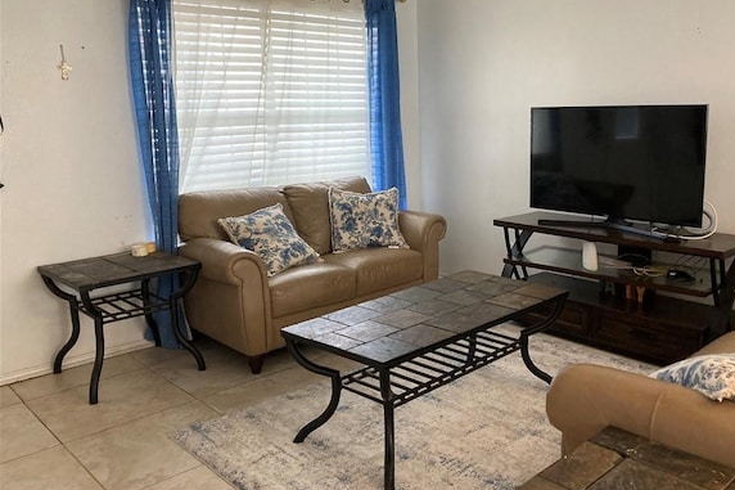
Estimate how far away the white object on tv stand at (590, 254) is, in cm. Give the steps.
Endpoints: (590, 242), (590, 271)
Physical size ~ 16.5 cm
Size in the image = 271 - 242 = 29 px
Focal length ~ 650 px
Distance from the camera = focal length * physical size / size in the image = 650 * 16.5 / 29 = 369.8 cm
